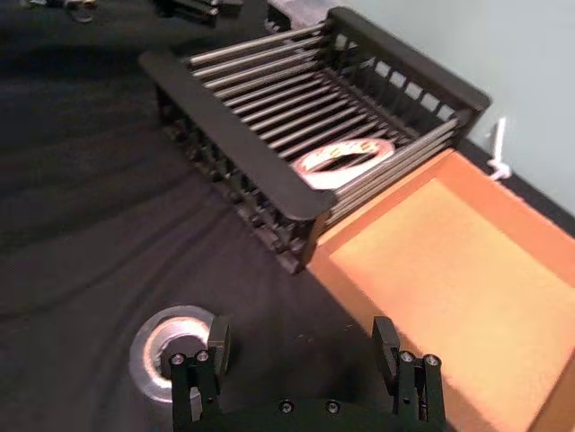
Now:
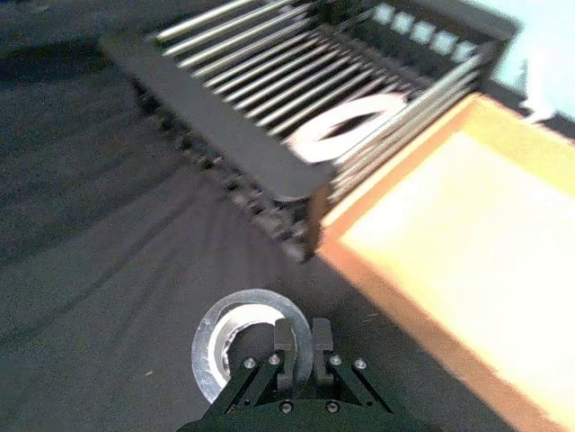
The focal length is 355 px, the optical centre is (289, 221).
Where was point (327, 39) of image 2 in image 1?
[330, 81]
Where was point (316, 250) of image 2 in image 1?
[307, 265]
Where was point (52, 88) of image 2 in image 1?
[74, 87]
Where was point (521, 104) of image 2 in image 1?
[488, 162]
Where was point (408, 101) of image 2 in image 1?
[396, 147]
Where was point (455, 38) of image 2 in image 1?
[438, 101]
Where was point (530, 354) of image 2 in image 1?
[476, 371]
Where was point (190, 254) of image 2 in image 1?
[194, 255]
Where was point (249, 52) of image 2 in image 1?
[261, 83]
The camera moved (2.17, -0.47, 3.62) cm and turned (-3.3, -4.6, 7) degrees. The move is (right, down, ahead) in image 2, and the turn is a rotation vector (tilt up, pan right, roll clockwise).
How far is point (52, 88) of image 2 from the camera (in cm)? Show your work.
In image 1: (74, 87)
Lens distortion: small
With the camera's turn undone = (74, 87) rotated by (3.3, 4.6, -7) degrees = (92, 95)
Disparity in x = 92 - 52 = 40 px
Pixels from centre = 92 - 289 = -197 px
Depth = (focal length * move right - pixels from centre * move ahead) / disparity = (355 * 2.17 - (-197) * 3.62) / 40 = (770.35 - (-713.14)) / 40 = 1483.49 / 40 = 37.1 cm
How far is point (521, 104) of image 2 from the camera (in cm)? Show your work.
In image 1: (488, 162)
Lens distortion: small
With the camera's turn undone = (488, 162) rotated by (3.3, 4.6, -7) degrees = (520, 110)
Disparity in y = 110 - 104 = 6 px, too small to triangulate
Depth ~ 36.3 cm
